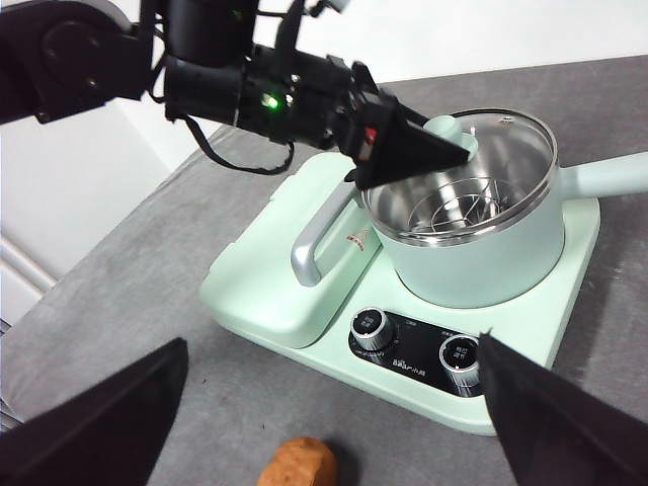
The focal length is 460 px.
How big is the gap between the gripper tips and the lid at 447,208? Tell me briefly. Looks like 309 millimetres.
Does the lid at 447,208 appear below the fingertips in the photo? No.
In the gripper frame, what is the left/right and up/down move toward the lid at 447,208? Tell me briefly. Go 103 millimetres to the right and 48 millimetres down.
